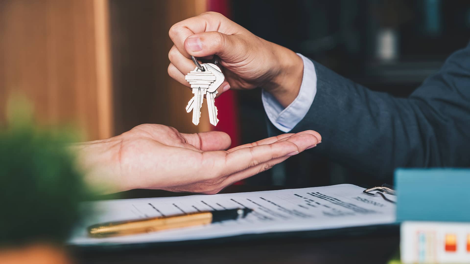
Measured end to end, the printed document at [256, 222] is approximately 24.8 centimeters.
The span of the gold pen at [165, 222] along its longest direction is 11.6 centimeters.
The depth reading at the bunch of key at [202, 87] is 56.3 centimeters.
